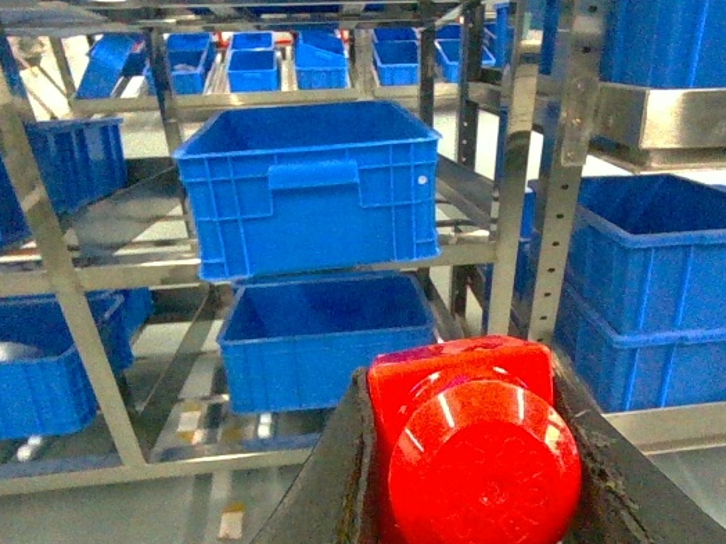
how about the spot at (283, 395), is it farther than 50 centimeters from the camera yes
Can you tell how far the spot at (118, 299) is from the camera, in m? 1.34 meters
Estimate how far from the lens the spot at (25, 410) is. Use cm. 110 centimeters
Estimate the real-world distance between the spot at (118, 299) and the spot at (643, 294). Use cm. 113 centimeters
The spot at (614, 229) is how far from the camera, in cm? 86 centimeters
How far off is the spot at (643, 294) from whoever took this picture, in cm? 86 centimeters
